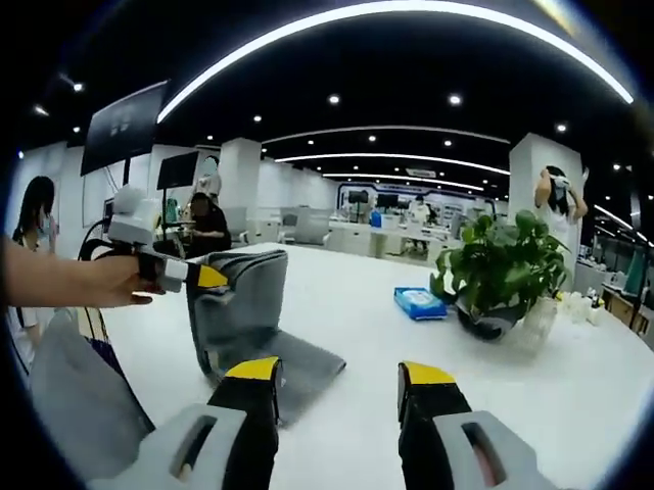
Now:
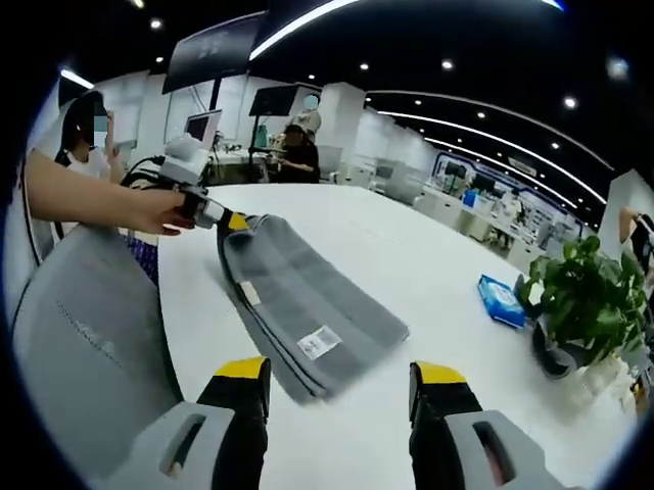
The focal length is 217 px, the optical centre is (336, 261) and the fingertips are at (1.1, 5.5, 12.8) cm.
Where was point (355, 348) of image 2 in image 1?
[296, 386]
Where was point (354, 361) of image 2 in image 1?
[298, 396]
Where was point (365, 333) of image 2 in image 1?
[306, 371]
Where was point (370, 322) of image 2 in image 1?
[310, 361]
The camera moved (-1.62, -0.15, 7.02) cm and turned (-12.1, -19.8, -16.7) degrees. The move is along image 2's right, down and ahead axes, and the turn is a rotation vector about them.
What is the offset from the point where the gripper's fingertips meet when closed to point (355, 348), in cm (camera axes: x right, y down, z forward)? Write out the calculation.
In image 1: (296, 386)
Lens distortion: too large to triangulate
Depth ≈ 25.2 cm
Right of the camera ≈ 2.3 cm
Down from the camera ≈ 10.7 cm
From the fingertips = (right, down, depth) - fingertips = (2.3, 10.7, 25.2) - (1.1, 5.5, 12.8) = (1.2, 5.2, 12.4) cm
Between the fingers? no
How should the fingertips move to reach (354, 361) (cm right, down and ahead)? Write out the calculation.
In image 1: (298, 396)
Lens distortion: too large to triangulate
Depth ≈ 23.7 cm
Right of the camera ≈ 2.1 cm
Down from the camera ≈ 11.9 cm
From the fingertips = (right, down, depth) - fingertips = (2.1, 11.9, 23.7) - (1.1, 5.5, 12.8) = (1.0, 6.4, 10.9) cm
Between the fingers? no
